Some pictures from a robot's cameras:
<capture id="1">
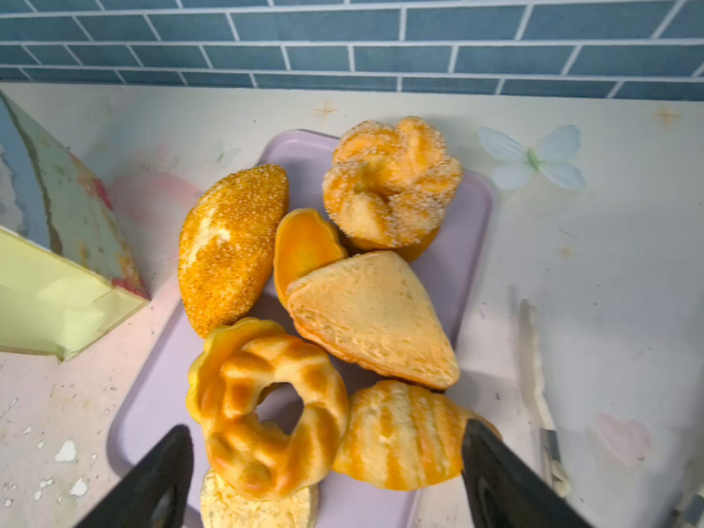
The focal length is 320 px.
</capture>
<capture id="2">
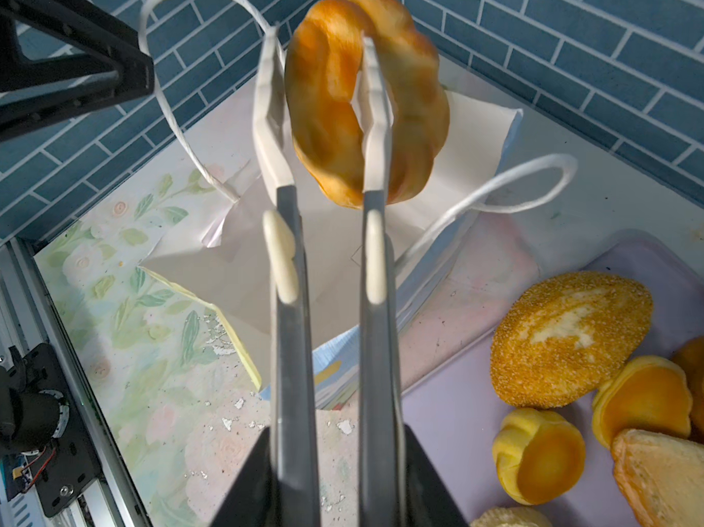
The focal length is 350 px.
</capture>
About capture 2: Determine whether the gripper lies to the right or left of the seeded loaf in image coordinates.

Left.

